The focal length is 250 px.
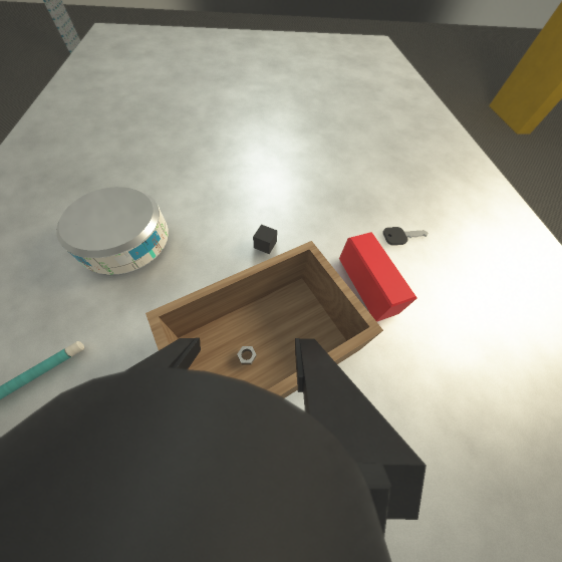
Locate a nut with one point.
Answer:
[247, 349]

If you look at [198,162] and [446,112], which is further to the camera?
[446,112]

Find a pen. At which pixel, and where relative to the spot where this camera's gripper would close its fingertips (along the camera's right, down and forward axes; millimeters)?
(40, 368), offset (-156, 29, 46)

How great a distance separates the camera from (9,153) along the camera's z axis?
0.313 meters

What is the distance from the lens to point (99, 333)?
20.6 centimetres

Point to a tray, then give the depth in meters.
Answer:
[268,319], 0.218 meters

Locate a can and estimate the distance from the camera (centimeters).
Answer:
[113, 230], 21.7 centimeters

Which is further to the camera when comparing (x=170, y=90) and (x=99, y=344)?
(x=170, y=90)

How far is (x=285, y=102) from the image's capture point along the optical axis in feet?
1.364

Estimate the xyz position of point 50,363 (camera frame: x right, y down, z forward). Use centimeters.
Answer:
(-16.9, 6.1, 18.6)

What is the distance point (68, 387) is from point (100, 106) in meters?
0.405

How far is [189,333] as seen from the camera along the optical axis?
8.18 inches

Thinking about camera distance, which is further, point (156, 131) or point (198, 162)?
point (156, 131)

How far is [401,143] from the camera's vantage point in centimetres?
37.6

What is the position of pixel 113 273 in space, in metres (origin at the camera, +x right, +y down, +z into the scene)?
(-0.151, -0.007, 0.228)

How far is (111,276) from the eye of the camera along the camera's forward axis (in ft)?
0.767

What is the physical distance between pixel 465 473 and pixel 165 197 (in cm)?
36.4

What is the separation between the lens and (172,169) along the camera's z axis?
315mm

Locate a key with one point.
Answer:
(400,235)

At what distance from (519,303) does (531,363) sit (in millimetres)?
60

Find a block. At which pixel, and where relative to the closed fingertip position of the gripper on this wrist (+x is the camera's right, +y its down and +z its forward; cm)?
[265, 239], offset (0.3, -7.5, 10.6)

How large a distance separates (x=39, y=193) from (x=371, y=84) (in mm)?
545

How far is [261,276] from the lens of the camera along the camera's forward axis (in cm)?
19.7
